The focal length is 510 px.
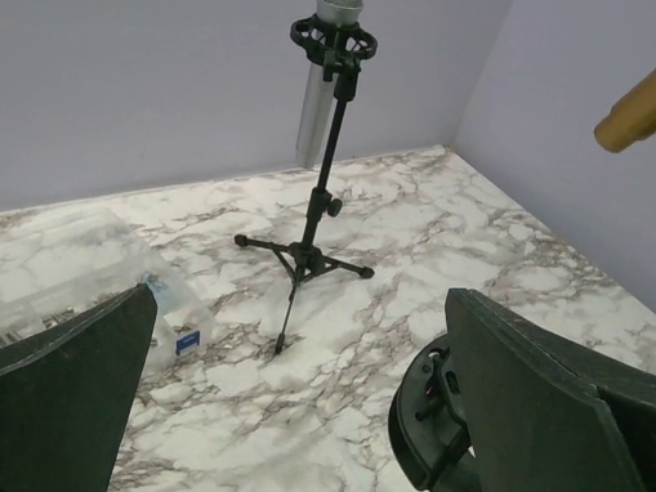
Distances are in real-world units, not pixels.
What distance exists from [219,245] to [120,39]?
287mm

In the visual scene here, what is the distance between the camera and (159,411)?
1.639 feet

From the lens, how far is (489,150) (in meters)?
1.045

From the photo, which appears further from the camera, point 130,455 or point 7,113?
point 7,113

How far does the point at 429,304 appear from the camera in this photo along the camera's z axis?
0.703m

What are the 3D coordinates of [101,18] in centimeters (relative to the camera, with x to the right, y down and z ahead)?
(-26.5, -26.6, 57.9)

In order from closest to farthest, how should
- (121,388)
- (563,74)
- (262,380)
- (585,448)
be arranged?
(585,448), (121,388), (262,380), (563,74)

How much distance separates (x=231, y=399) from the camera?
1.728ft

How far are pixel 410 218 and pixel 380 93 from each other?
236 millimetres

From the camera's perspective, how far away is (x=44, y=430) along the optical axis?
0.091 meters

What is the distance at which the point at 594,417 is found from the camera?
69 mm

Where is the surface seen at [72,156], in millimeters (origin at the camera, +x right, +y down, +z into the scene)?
(-342, -120, 668)

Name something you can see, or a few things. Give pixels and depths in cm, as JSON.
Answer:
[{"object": "mount", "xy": [429, 421], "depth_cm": 23.2}]

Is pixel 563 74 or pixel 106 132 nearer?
pixel 106 132

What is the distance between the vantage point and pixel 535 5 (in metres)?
0.894

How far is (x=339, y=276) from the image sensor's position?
2.318 feet

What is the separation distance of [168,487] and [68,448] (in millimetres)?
401

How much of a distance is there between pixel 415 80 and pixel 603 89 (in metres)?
0.315
